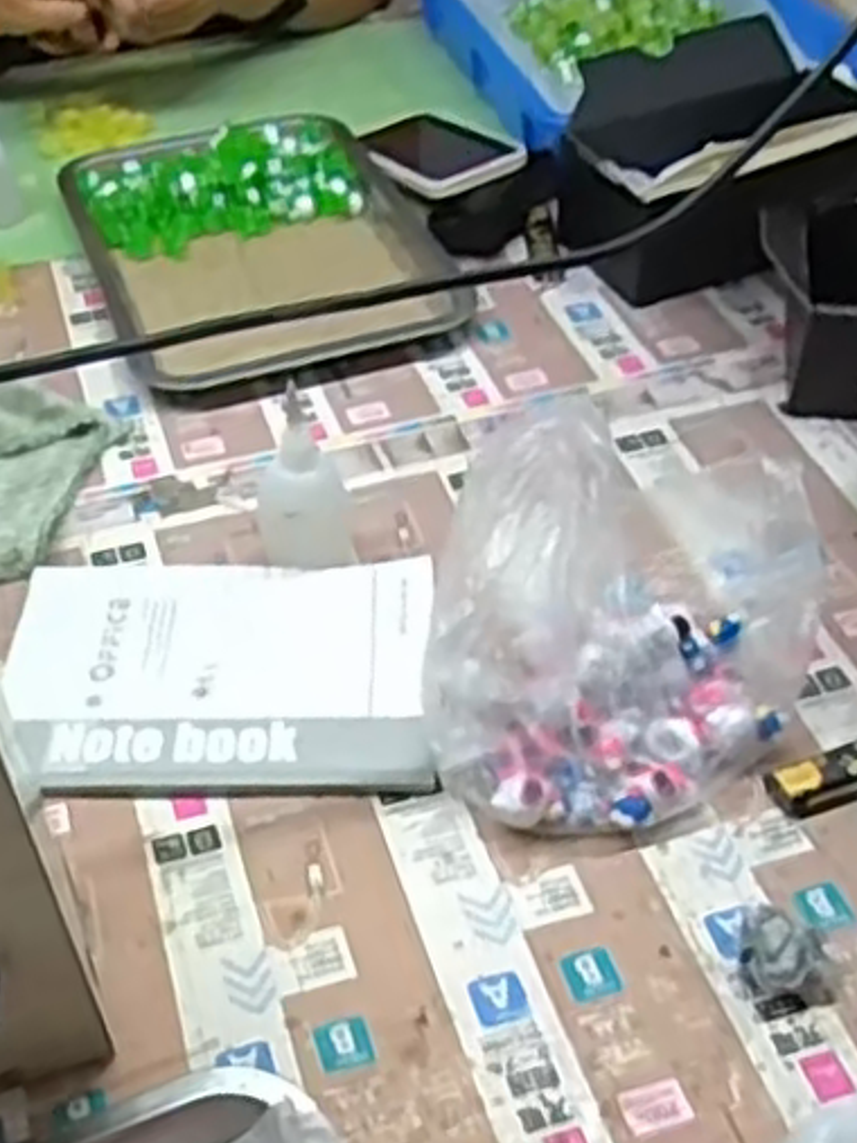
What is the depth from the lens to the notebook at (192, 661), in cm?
60.1
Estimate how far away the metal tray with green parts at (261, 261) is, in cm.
87.0
